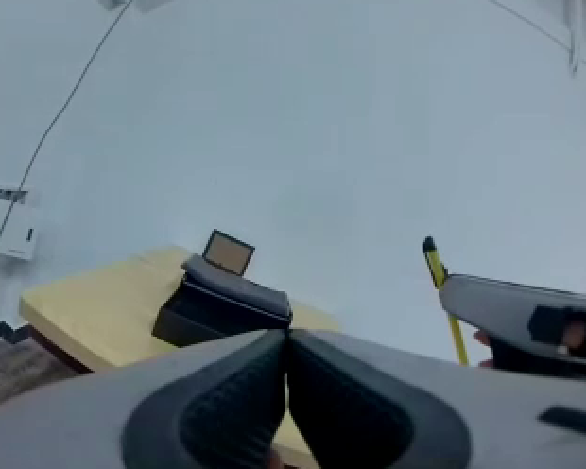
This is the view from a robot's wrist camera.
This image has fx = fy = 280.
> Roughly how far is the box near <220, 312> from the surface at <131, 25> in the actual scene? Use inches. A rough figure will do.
45
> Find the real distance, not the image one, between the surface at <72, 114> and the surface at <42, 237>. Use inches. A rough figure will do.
20
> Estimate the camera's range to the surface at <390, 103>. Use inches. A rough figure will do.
35
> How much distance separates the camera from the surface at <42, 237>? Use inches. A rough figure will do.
36
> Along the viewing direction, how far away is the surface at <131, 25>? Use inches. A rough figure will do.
34
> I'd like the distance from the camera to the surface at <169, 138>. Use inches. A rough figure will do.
36
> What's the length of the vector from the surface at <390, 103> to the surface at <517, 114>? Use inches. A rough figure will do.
21
